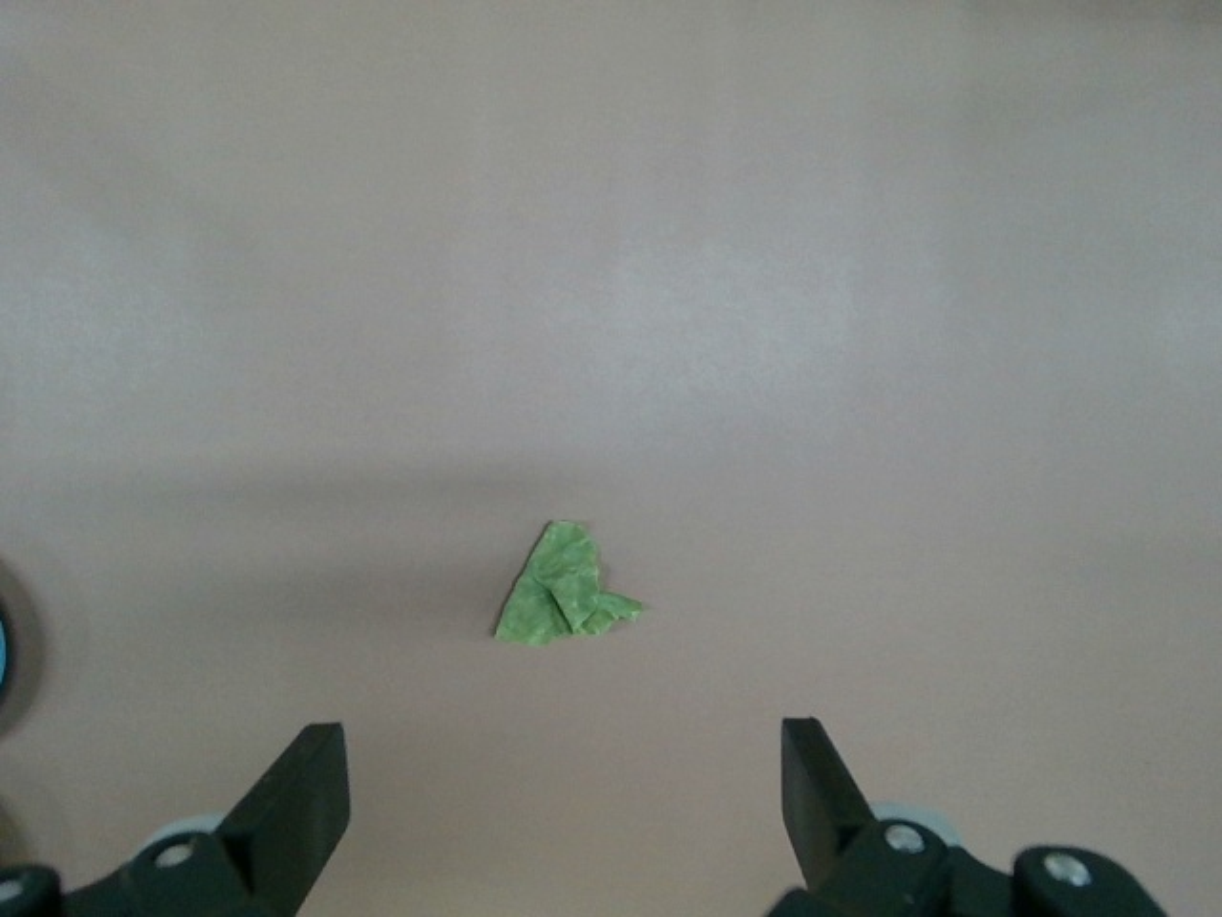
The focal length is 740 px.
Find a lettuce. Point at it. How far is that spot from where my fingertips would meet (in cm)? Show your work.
Where the fingertips would meet: pixel (567, 730), depth ≈ 16.4 cm
Lettuce: pixel (564, 587), depth ≈ 61.5 cm
Forward = object depth − fingertip depth = 61.5 − 16.4 = 45.1 cm
Right of the fingertips ≈ -3.2 cm
Down from the fingertips ≈ 4.5 cm
Total distance = √(forward² + right² + down²) = √(45.1² + (-3.2)² + 4.5²) = 45.4 cm
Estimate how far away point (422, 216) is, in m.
0.591
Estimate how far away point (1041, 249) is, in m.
0.615
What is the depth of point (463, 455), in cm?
61.1
